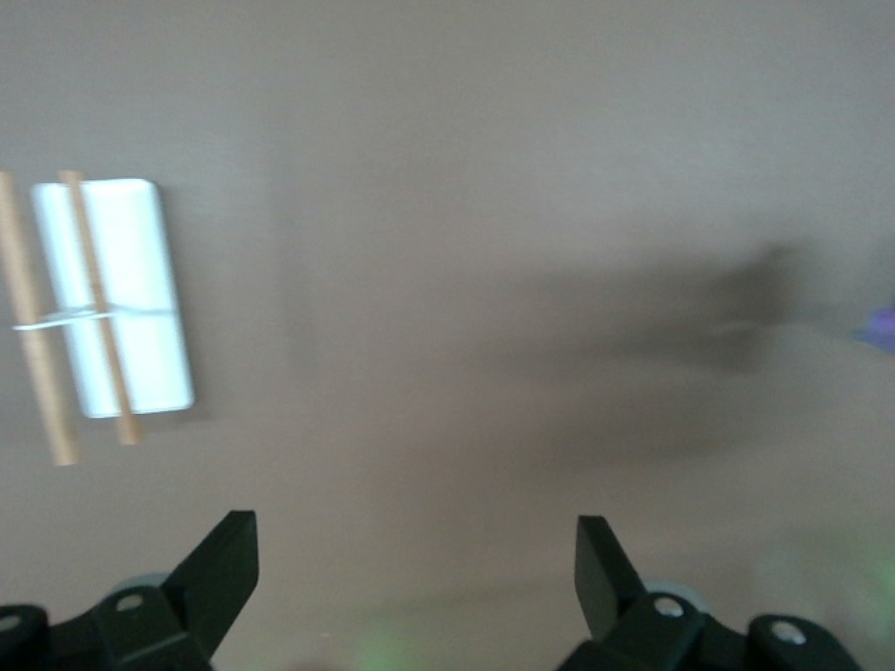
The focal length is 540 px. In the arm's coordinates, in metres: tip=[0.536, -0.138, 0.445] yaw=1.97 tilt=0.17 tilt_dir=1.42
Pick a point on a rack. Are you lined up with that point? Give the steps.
Rack: pixel (99, 301)
Going straight down, the gripper lands at: (383, 328)
Offset right in the picture: about -0.242 m
Offset up in the picture: about 0.048 m
Picture right, in the arm's axes = (cos(yaw), sin(yaw)) = (cos(1.97), sin(1.97)) = (-0.389, 0.921)
Picture up, in the arm's axes = (-sin(yaw), cos(yaw)) = (-0.921, -0.389)
Move = offset right * picture right + offset up * picture up = -0.242 * (-0.389, 0.921) + 0.048 * (-0.921, -0.389) = (0.050, -0.242) m
Goal = tip + move = (0.536, -0.138) + (0.050, -0.242) = (0.586, -0.380) m
Distance to move = sqrt(0.050^2 + (-0.242)^2) = 0.247 m
Lined up (within 0.02 m)? 0.247 >= 0.02, so no
